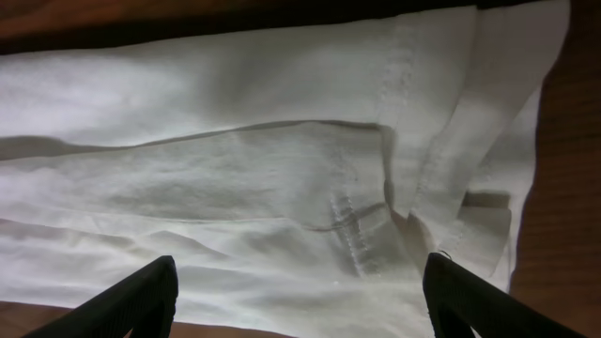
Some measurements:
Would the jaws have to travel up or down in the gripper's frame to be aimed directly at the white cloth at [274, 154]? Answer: The gripper should go up.
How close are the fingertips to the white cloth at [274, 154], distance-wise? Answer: Estimated at 4.2 centimeters.
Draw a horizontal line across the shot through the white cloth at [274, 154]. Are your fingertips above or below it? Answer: In the shot, the fingertips are below the white cloth at [274, 154].
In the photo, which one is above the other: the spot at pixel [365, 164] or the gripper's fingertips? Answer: In the photo, the spot at pixel [365, 164] is above the gripper's fingertips.
